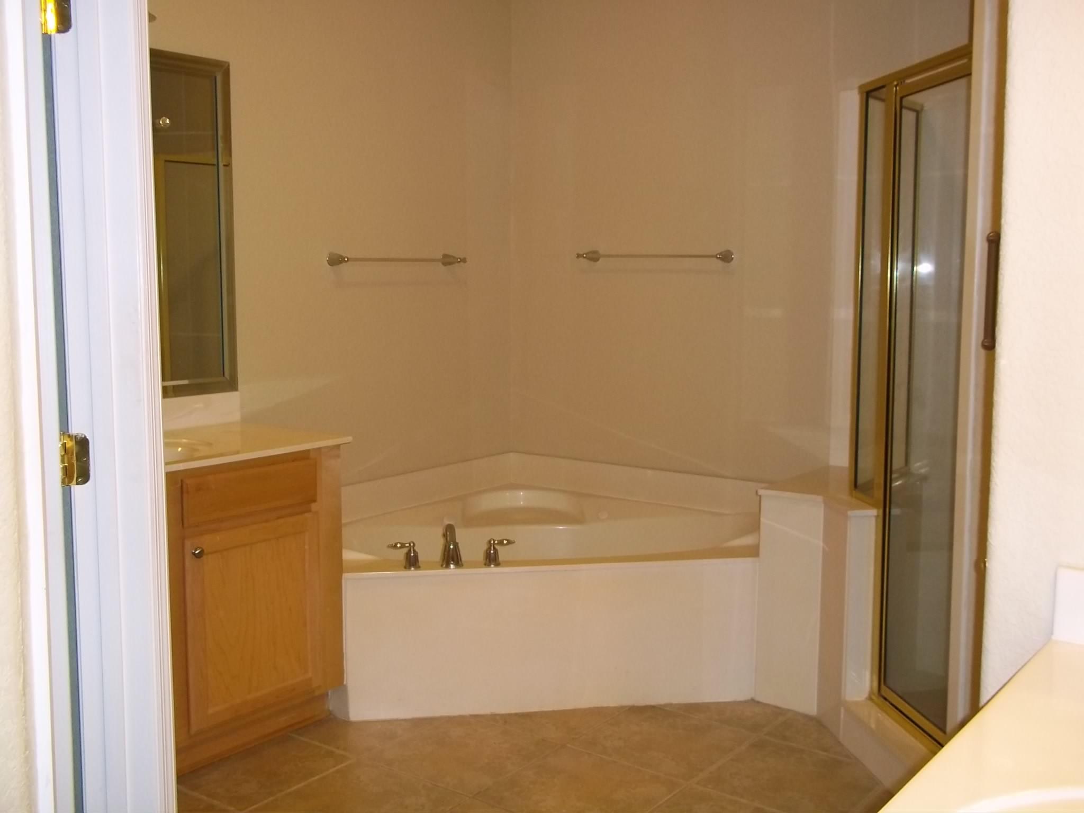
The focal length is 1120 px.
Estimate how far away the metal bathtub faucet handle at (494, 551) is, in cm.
358.8
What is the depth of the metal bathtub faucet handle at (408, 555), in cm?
353.8
